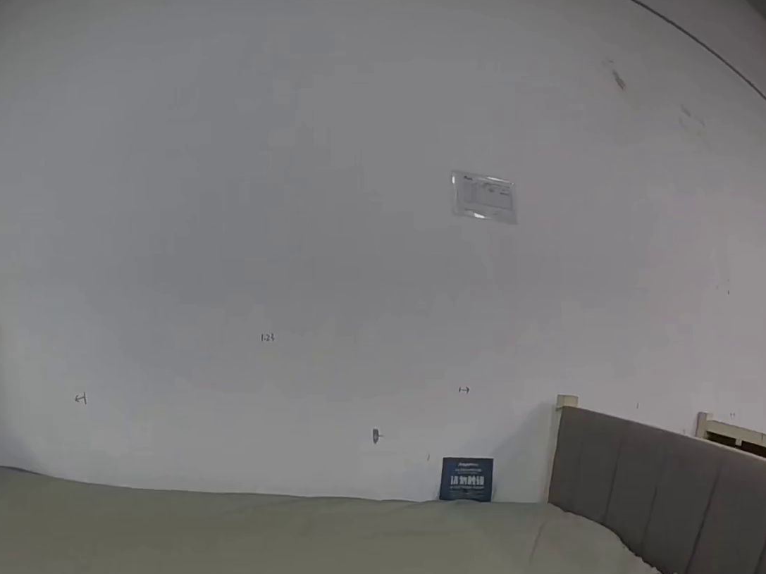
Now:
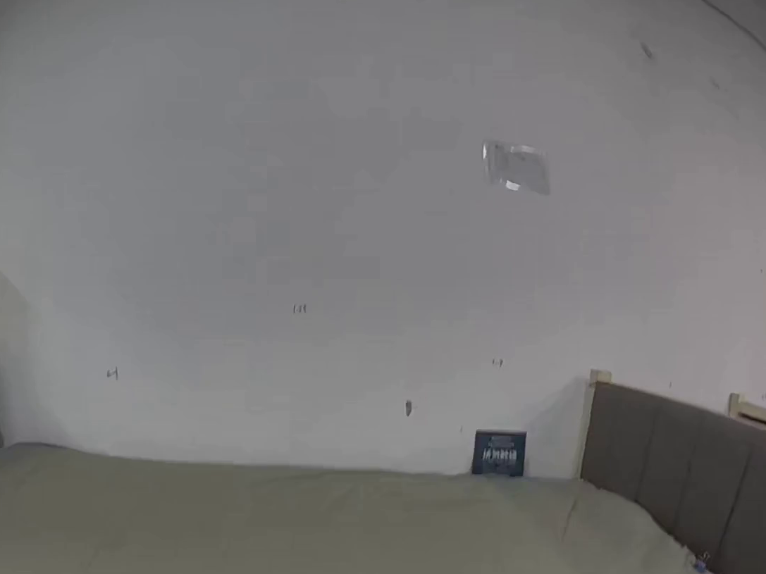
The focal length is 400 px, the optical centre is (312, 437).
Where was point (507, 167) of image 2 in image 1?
[475, 197]
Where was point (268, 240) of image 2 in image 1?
[238, 268]
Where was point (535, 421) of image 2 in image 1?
[501, 447]
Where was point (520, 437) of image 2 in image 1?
[487, 463]
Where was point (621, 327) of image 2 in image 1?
[587, 352]
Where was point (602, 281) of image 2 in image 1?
[568, 307]
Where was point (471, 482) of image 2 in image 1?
[439, 508]
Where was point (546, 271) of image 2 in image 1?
[513, 299]
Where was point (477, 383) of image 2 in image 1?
[444, 410]
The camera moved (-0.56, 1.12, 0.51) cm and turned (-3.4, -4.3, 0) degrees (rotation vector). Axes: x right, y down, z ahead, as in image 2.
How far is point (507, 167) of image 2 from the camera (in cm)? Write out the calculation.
In image 1: (475, 197)
Lens distortion: too large to triangulate
Depth by eye: about 97.3 cm
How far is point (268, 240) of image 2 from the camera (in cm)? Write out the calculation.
In image 1: (238, 268)
Lens distortion: too large to triangulate
Depth by eye: about 110.9 cm
